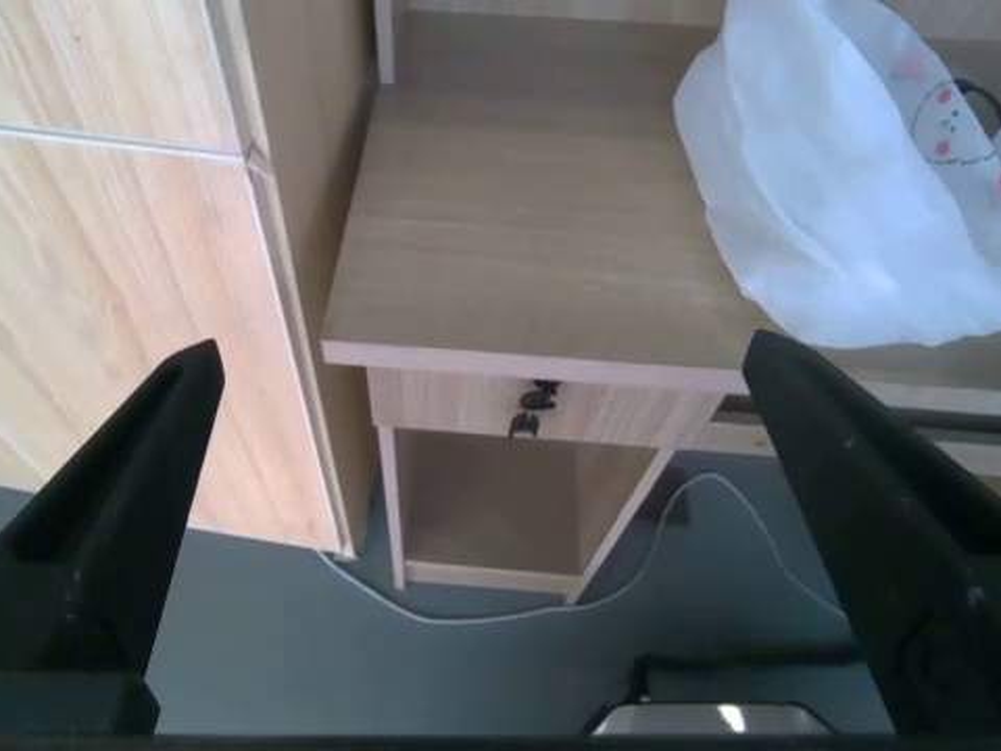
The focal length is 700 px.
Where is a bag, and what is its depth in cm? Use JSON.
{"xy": [835, 170], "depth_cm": 46.0}
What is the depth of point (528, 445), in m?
1.10
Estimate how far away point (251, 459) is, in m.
0.82
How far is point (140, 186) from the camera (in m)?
0.48
